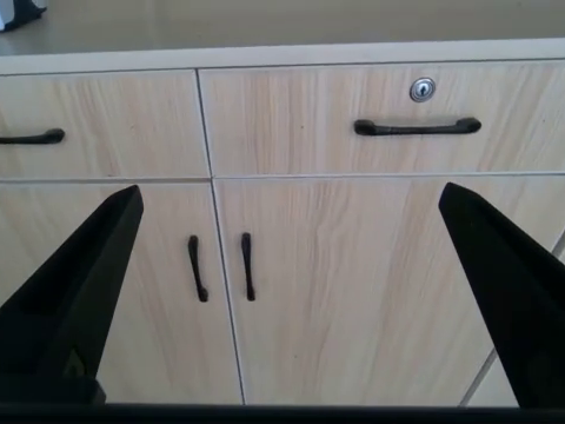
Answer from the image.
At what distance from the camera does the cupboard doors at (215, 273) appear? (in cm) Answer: 51.7 centimetres, roughly.
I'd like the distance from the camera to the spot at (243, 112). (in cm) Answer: I'd say 35.4 centimetres.
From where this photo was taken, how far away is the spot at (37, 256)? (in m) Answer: The depth is 0.487 metres.
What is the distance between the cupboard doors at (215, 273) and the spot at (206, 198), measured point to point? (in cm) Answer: It's about 13.6 centimetres.
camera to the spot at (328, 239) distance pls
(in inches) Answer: Around 19.0 inches.
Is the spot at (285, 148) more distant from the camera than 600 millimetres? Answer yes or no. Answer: No
